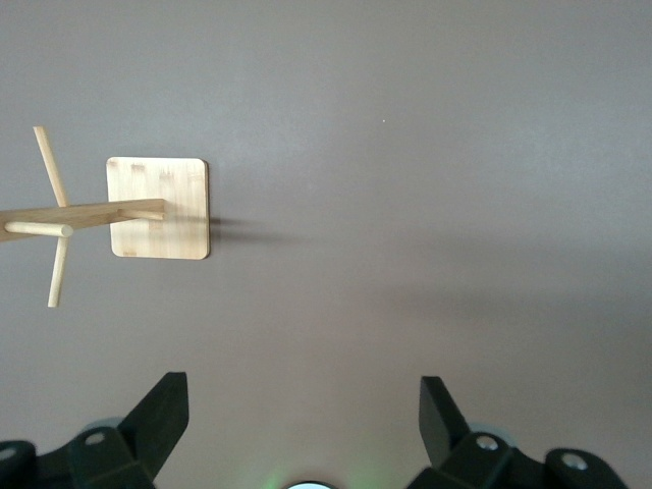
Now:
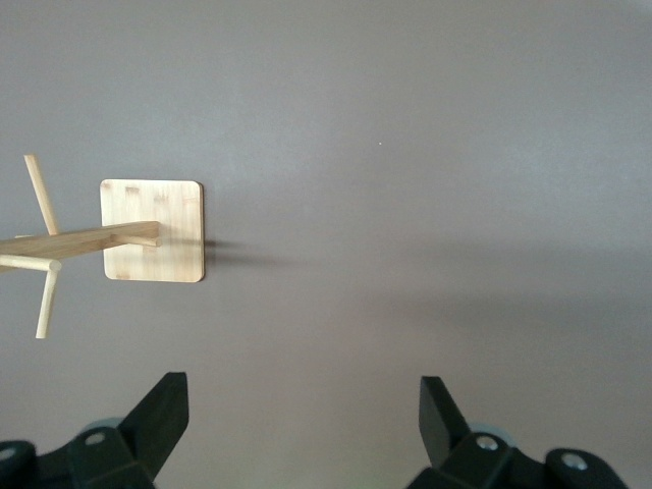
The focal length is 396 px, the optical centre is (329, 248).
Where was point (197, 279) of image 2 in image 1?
[202, 256]
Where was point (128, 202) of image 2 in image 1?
[134, 179]
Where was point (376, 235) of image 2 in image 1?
[379, 214]
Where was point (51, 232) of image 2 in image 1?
[60, 204]
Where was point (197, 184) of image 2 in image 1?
[202, 162]
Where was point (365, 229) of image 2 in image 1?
[368, 207]
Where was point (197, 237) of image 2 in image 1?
[202, 215]
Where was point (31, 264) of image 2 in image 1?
[43, 230]
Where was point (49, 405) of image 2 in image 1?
[59, 379]
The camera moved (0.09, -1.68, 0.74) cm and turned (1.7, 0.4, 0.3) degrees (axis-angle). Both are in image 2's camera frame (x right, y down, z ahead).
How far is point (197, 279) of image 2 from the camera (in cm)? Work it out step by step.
Match in image 1: (202, 256)
Lens distortion: small
Corrected for the turn = (202, 256) rotated by (-1.7, -0.4, -0.3) degrees = (199, 268)
Parallax in y = 268 - 279 = -11 px
Pixels from centre = 268 - 248 = 20 px
Depth = (focal length * move down - pixels from centre * move ahead) / parallax = (396 * (-1.68) - 20 * 0.74) / (-11) = (-665.28 - 14.8) / (-11) = -680.08 / (-11) = 61.8 cm
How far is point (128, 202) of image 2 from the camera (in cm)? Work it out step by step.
Match in image 1: (134, 179)
Lens distortion: small
Corrected for the turn = (134, 179) rotated by (-1.7, -0.4, -0.3) degrees = (131, 192)
Parallax in y = 192 - 202 = -10 px
Pixels from centre = 192 - 248 = -56 px
Depth = (focal length * move down - pixels from centre * move ahead) / parallax = (396 * (-1.68) - (-56) * 0.74) / (-10) = (-665.28 - (-41.44)) / (-10) = -623.84 / (-10) = 62.4 cm
